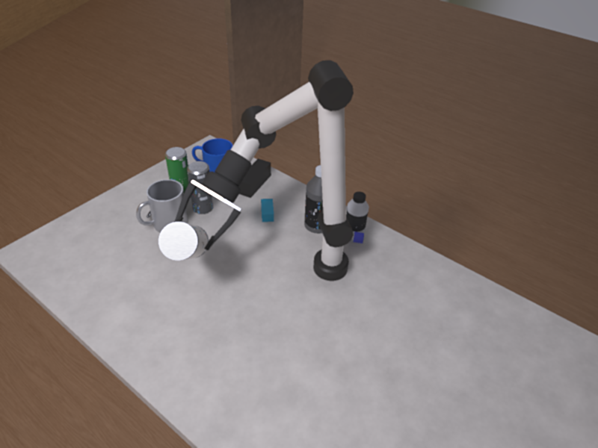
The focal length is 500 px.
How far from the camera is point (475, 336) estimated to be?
3.400 feet

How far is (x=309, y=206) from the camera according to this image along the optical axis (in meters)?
1.21

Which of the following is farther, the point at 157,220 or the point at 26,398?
the point at 26,398

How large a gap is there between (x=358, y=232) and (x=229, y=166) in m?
0.39

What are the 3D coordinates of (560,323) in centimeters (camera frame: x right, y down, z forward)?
(55.4, 21.2, 106.8)

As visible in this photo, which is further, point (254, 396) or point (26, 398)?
point (26, 398)

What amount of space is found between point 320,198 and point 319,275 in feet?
0.59

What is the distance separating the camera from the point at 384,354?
99.7 cm

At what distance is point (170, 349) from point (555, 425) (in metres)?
0.72

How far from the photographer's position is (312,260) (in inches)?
46.54

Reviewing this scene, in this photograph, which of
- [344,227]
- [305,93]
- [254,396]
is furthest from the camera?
[344,227]

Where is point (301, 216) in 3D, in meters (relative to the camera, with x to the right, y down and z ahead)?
(0.007, -0.020, 1.297)

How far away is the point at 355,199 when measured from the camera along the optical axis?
1190 mm

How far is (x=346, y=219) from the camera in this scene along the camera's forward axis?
3.474 feet

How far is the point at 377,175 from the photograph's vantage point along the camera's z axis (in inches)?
115.03

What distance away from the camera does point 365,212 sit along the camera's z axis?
3.954ft

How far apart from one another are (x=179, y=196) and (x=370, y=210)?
1.64 m
